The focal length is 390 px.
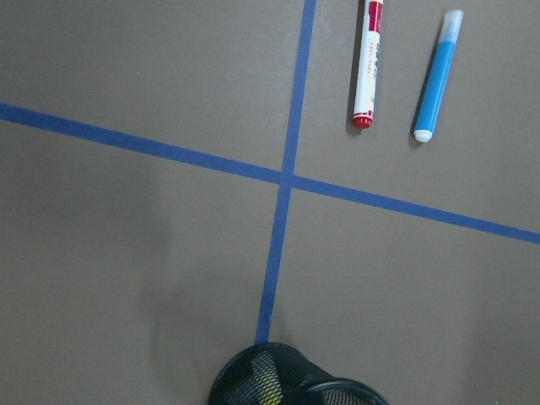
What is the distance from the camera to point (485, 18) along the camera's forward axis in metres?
0.388

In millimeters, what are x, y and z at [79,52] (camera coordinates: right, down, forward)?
(-126, -98, 257)

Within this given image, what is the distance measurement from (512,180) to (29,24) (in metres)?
0.420

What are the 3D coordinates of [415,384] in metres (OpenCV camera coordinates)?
(0.119, 0.150, 0.317)

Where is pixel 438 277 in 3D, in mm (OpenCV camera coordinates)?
(145, 66, 335)

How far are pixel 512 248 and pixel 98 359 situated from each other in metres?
0.363

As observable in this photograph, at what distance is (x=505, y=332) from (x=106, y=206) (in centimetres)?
35.7

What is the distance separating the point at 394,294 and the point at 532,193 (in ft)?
0.624

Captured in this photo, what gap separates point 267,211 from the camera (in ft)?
0.949

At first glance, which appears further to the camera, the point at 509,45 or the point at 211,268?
the point at 509,45

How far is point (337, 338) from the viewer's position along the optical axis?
298 millimetres

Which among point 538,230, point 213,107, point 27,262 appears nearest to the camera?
point 27,262

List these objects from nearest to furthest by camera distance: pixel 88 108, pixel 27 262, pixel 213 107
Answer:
pixel 27 262 → pixel 88 108 → pixel 213 107

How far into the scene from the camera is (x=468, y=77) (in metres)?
0.372

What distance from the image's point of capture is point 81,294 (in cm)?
24.2

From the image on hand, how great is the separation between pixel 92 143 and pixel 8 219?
2.65 inches

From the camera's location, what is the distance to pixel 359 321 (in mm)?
305

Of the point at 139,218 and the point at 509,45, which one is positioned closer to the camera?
the point at 139,218

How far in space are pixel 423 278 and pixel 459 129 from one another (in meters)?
0.143

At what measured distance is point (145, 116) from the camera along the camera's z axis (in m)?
0.267

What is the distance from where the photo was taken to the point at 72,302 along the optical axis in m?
0.240

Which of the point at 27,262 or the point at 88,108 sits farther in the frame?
the point at 88,108

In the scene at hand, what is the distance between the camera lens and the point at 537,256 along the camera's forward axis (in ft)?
1.237
